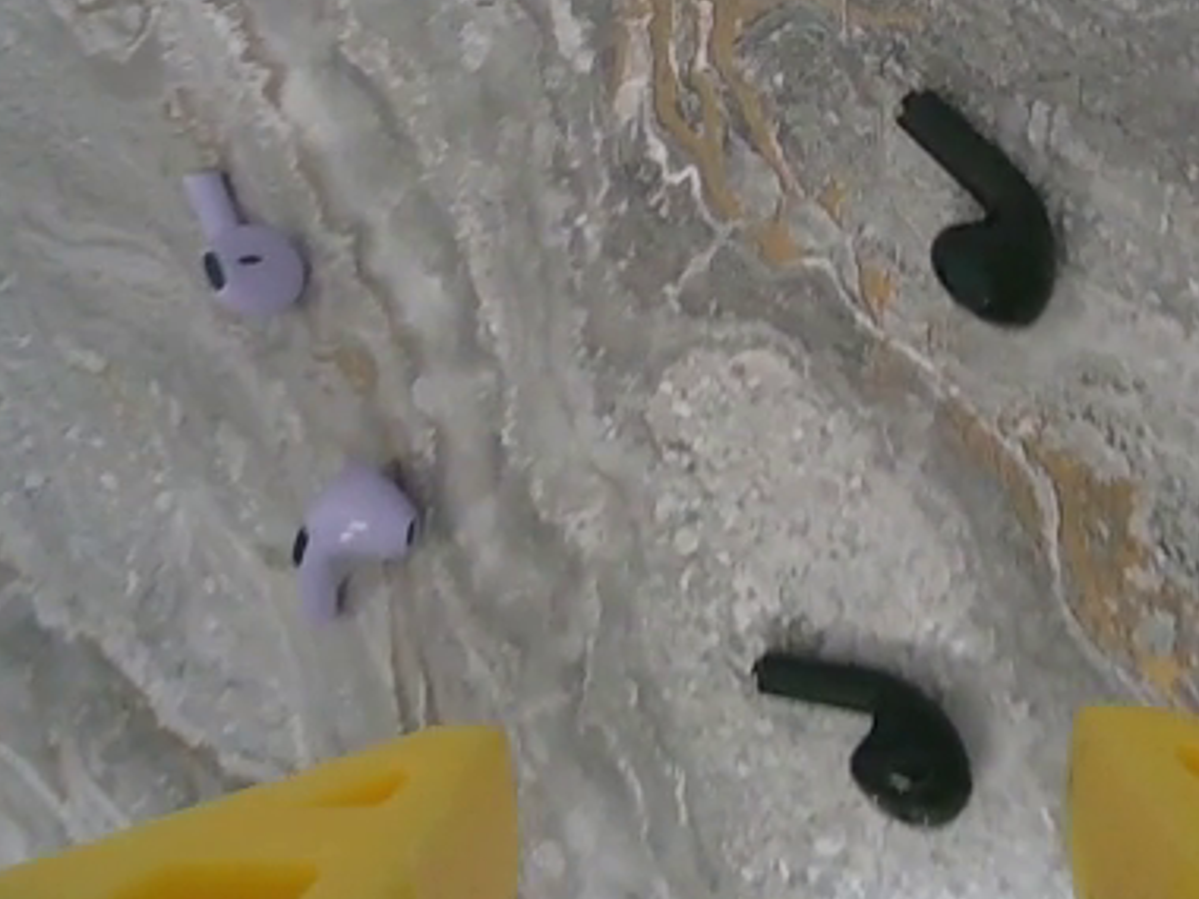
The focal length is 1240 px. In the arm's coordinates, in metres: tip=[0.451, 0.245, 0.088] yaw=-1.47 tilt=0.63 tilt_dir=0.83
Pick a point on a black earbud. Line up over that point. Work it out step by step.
Black earbud: pixel (913, 768)
Where the gripper would land: (1024, 590)
Offset right in the image: about -0.012 m
Offset up in the image: about -0.021 m
Image right, in the arm's axes = (cos(yaw), sin(yaw)) = (cos(-1.47), sin(-1.47)) = (0.101, -0.995)
Image up, in the arm's axes = (-sin(yaw), cos(yaw)) = (0.995, 0.101)
Move = offset right * image right + offset up * image up = -0.012 * (0.101, -0.995) + (-0.021) * (0.995, 0.101) = (-0.022, 0.010) m
Target = tip + move = (0.451, 0.245) + (-0.022, 0.010) = (0.429, 0.255) m
Distance to move = sqrt((-0.022)^2 + 0.010^2) = 0.024 m
Already lined up (within 0.02 m)? 0.024 >= 0.02, so no
